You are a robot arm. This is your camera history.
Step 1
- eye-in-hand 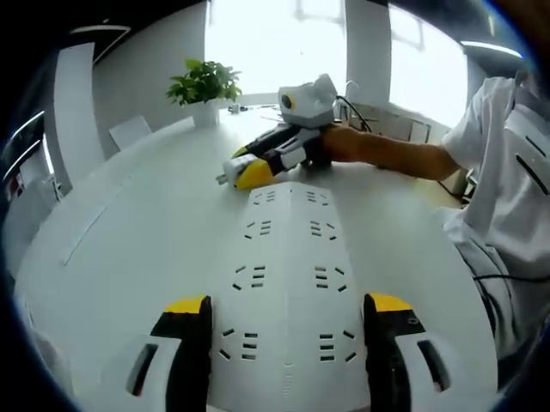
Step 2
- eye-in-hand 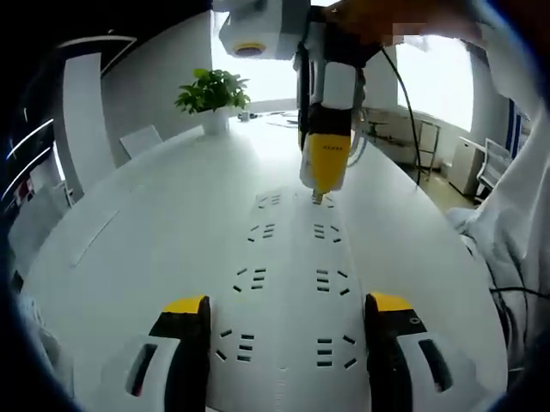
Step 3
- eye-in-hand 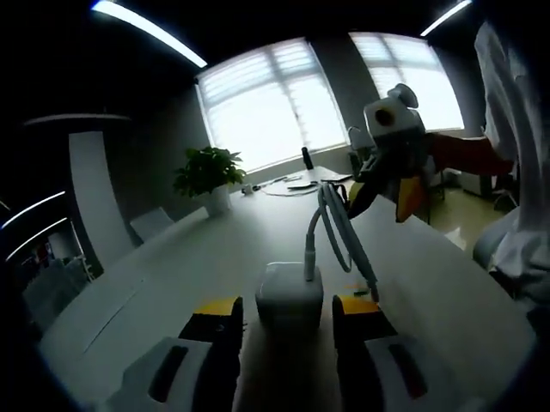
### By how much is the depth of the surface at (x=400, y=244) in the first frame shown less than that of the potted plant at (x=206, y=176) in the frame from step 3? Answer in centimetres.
59

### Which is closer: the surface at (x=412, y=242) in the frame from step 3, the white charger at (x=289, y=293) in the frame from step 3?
white charger at (x=289, y=293) in the frame from step 3

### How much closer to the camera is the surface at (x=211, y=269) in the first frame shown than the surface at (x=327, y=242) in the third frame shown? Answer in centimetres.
13

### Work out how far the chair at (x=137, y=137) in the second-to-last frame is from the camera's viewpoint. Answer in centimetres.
96

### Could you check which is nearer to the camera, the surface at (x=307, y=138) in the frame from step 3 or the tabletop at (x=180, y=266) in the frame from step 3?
tabletop at (x=180, y=266) in the frame from step 3

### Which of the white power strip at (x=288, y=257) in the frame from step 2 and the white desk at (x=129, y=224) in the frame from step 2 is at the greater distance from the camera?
white desk

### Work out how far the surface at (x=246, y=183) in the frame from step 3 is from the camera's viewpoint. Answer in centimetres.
230

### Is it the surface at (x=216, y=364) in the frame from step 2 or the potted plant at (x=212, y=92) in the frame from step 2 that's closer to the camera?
surface at (x=216, y=364) in the frame from step 2

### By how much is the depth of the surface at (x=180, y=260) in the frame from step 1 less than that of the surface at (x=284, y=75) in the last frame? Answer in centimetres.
177

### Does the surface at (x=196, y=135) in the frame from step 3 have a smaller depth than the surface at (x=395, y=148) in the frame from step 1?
no

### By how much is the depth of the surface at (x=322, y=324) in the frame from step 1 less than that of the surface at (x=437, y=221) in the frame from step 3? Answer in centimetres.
138

